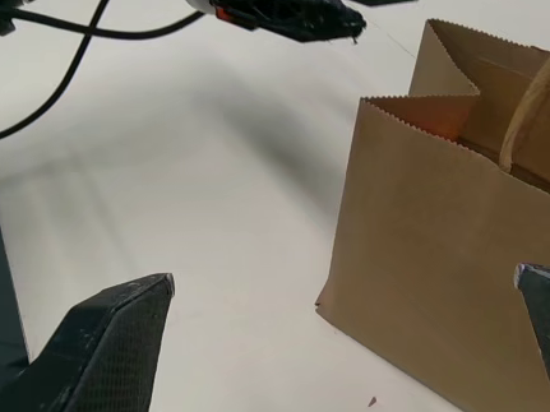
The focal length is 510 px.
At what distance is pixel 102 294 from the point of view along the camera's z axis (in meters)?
0.088

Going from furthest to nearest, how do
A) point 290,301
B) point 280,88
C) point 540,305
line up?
point 280,88
point 290,301
point 540,305

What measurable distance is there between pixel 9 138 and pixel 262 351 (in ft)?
0.839

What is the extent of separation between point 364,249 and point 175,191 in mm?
168

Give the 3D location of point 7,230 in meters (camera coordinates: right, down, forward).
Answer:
(-0.174, 0.016, 0.333)

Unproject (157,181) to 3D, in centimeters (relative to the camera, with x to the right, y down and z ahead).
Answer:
(-8.1, -1.7, 35.6)

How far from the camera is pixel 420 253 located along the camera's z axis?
0.200 m

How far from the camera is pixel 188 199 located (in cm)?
34.5

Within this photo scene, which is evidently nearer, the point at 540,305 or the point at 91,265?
the point at 540,305

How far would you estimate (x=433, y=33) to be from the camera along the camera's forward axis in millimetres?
271

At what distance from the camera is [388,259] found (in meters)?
0.216

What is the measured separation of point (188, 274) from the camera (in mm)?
307

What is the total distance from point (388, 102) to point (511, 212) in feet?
0.201

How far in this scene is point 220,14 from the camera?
0.269 metres

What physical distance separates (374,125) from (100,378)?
14.0cm

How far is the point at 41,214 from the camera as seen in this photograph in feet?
1.119

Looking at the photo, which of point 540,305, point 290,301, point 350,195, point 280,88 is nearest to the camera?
point 540,305

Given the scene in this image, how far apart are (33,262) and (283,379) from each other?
0.174 m

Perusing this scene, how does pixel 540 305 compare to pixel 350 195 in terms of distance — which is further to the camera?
pixel 350 195

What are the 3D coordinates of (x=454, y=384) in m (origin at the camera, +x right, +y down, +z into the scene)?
(0.088, 0.088, 0.238)

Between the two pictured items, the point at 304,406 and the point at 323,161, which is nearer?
the point at 304,406

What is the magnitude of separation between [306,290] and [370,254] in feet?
0.268

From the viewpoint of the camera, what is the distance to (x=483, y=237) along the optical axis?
174mm
